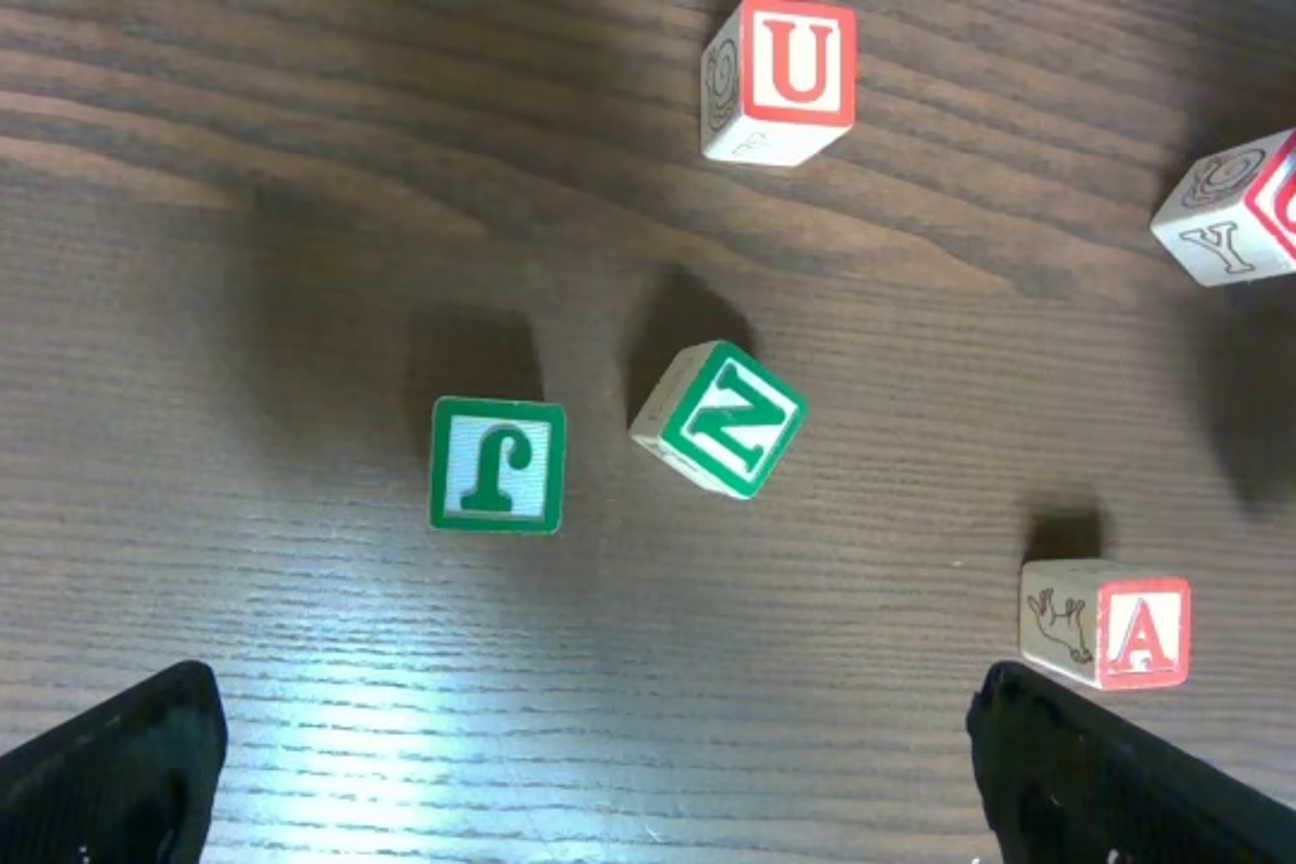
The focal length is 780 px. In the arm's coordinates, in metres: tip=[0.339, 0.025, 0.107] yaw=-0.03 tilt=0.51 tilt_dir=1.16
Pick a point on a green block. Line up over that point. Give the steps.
Green block: pixel (500, 440)
Where the gripper would land: (496, 563)
Gap right in the picture ≈ -0.002 m
Gap up in the picture ≈ 0.033 m
Picture right, in the arm's axes = (cos(yaw), sin(yaw)) = (cos(-0.03), sin(-0.03)) = (1.000, -0.030)
Picture up, in the arm's axes = (-sin(yaw), cos(yaw)) = (0.030, 1.000)
Move = gap right × picture right + gap up × picture up = -0.002 × (1.000, -0.030) + 0.033 × (0.030, 1.000) = (-0.001, 0.033) m
Goal = tip + move = (0.339, 0.025) + (-0.001, 0.033) = (0.338, 0.058) m
Distance to move = √((-0.001)² + 0.033²) = 0.033 m
Already lined up (within 0.02 m)? 0.033 ≥ 0.02, so no
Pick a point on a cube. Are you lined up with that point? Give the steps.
Cube: pixel (1102, 608)
Where the gripper would land: (496, 563)
Gap right in the picture ≈ 0.161 m
Gap up in the picture ≈ -0.011 m
Picture right, in the arm's axes = (cos(yaw), sin(yaw)) = (cos(-0.03), sin(-0.03)) = (1.000, -0.030)
Picture up, in the arm's axes = (-sin(yaw), cos(yaw)) = (0.030, 1.000)
Move = gap right × picture right + gap up × picture up = 0.161 × (1.000, -0.030) + (-0.011) × (0.030, 1.000) = (0.161, -0.016) m
Goal = tip + move = (0.339, 0.025) + (0.161, -0.016) = (0.500, 0.009) m
Distance to move = √(0.161² + (-0.016)²) = 0.162 m
Lined up (within 0.02 m)? 0.162 ≥ 0.02, so no
